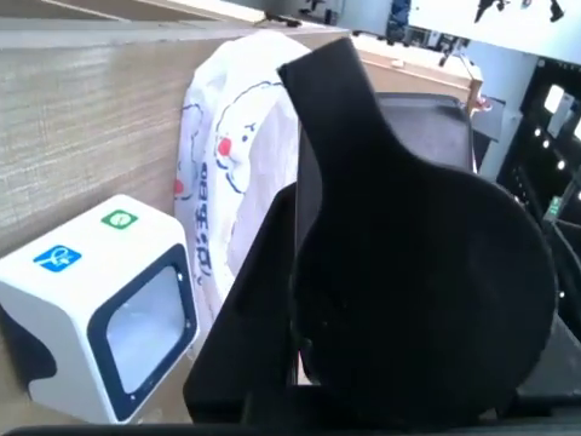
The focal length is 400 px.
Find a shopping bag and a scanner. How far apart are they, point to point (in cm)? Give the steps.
Shopping bag: at (234, 144), depth ≈ 30.1 cm
Scanner: at (102, 302), depth ≈ 21.0 cm
Gap across the image ≈ 11.1 cm
Depth gap = 30.1 - 21.0 = 9.1 cm
Total distance = sqrt(gap across the image^2 + depth gap^2) = sqrt(11.1^2 + 9.1^2) = 14.4 cm
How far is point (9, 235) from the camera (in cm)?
20.9
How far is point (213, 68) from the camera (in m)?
0.324
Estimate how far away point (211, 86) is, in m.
0.319
